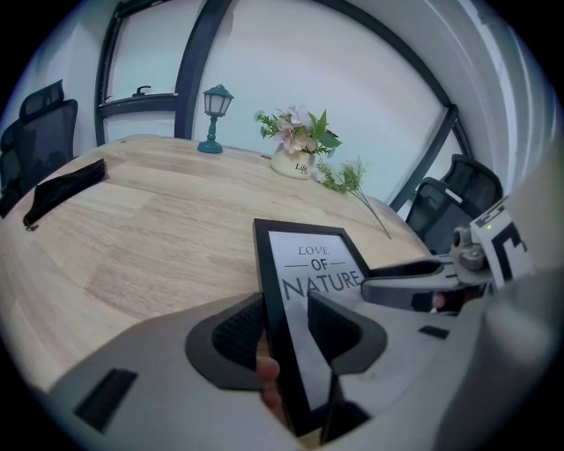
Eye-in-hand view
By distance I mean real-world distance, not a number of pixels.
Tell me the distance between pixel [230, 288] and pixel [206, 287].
2.0 centimeters
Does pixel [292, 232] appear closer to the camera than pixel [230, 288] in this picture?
no
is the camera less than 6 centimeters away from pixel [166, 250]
no
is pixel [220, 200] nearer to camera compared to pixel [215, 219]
no
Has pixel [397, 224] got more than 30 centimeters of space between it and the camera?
yes
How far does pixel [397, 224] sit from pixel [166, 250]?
66.9 centimeters
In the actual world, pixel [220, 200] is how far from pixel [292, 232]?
11.7 centimeters
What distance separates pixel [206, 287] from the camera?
9.6 centimeters
